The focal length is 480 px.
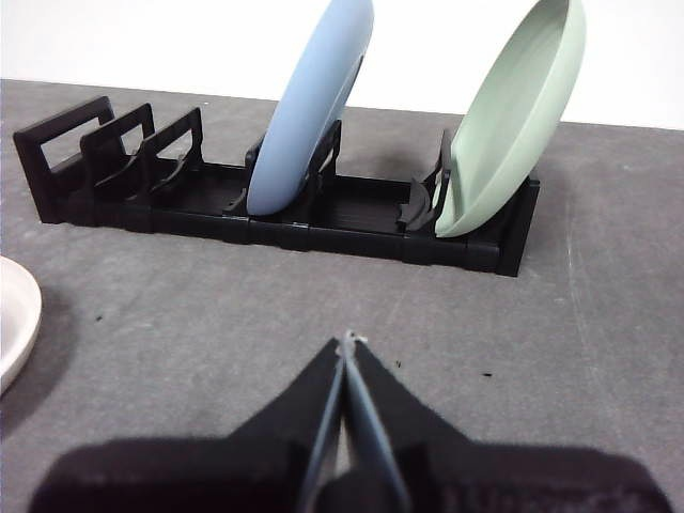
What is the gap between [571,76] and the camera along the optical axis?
286 mm

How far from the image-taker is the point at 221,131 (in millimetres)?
617

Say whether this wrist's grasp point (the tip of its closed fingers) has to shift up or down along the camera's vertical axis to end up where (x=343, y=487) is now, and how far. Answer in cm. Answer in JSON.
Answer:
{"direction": "down", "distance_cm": 3.0}

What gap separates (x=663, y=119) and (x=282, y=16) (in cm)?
55.5

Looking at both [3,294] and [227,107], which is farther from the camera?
[227,107]

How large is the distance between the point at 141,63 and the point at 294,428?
805mm

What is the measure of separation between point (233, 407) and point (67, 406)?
87mm

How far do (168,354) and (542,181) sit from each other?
41.8 cm

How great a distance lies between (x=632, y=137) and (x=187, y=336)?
24.70 inches

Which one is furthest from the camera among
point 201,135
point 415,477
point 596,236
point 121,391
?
point 201,135

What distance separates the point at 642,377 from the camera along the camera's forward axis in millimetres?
288

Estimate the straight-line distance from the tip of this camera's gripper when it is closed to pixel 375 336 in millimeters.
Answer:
180

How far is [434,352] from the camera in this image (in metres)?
0.301

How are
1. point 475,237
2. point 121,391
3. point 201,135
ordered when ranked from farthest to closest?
point 201,135
point 475,237
point 121,391

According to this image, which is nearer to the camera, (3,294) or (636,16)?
(3,294)

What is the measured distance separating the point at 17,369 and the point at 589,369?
0.324m

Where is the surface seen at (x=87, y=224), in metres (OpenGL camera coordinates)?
(-0.223, 0.026, -0.411)

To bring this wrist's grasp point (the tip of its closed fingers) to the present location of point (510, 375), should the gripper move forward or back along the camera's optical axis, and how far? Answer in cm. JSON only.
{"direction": "forward", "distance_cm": 15.3}

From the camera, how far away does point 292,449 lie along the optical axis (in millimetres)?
58

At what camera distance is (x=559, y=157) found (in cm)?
57.8

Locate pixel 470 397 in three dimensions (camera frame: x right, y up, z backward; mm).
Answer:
(68, -80, -272)

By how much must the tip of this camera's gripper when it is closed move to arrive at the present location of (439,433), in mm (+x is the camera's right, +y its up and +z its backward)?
(15, -5, 51)

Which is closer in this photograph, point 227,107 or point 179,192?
point 179,192

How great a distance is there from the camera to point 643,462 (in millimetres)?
241

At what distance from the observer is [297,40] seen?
0.698 m

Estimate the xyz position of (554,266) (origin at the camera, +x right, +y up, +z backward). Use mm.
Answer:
(162, -9, -385)

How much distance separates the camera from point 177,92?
0.764m
